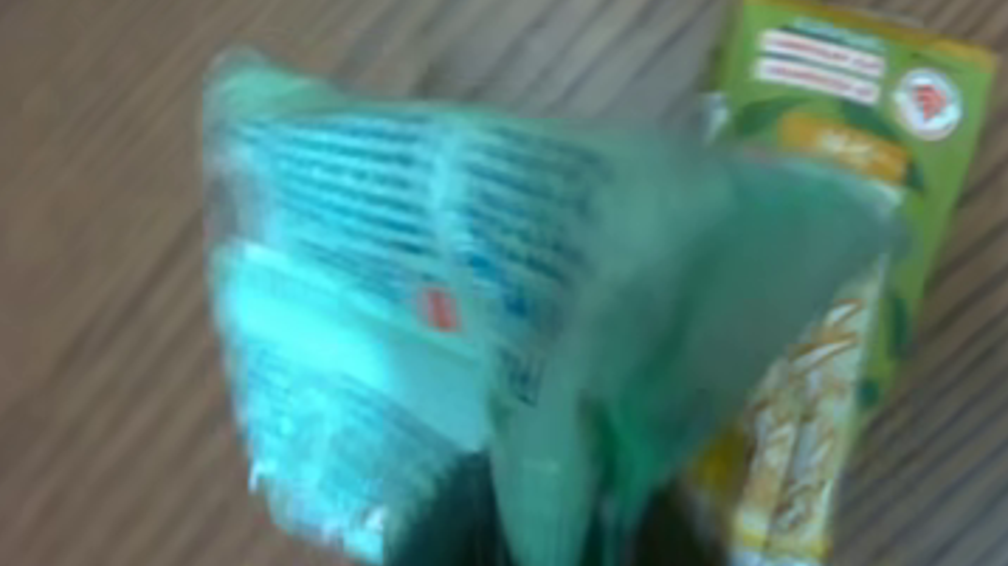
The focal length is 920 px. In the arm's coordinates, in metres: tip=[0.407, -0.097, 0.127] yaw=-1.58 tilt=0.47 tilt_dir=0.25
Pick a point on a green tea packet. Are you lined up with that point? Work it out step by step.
Green tea packet: pixel (854, 91)
Where the gripper would land: (627, 324)
Error right in the image ≈ 0.050 m
Error up in the image ≈ 0.053 m
Image right, in the arm's axes = (cos(yaw), sin(yaw)) = (cos(-1.58), sin(-1.58)) = (-0.009, -1.000)
Image up, in the arm's axes = (-sin(yaw), cos(yaw)) = (1.000, -0.009)
Move = error right × image right + error up × image up = 0.050 × (-0.009, -1.000) + 0.053 × (1.000, -0.009) = (0.053, -0.050) m
Target = tip + move = (0.407, -0.097) + (0.053, -0.050) = (0.460, -0.147) m
Distance to move = √(0.053² + (-0.050)²) = 0.073 m
Lined up (within 0.02 m)? 0.073 ≥ 0.02, so no
